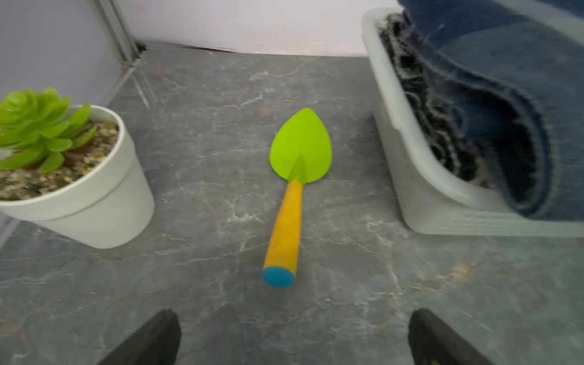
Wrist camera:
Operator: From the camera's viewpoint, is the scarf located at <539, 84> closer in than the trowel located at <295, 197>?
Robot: yes
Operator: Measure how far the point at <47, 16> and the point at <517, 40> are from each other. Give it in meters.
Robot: 0.486 m
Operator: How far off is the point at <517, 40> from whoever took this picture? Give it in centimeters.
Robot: 13.6 cm
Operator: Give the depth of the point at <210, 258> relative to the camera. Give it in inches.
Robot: 8.4 in
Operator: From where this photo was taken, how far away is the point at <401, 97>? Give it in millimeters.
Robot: 187 mm
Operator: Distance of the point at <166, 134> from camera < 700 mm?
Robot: yes
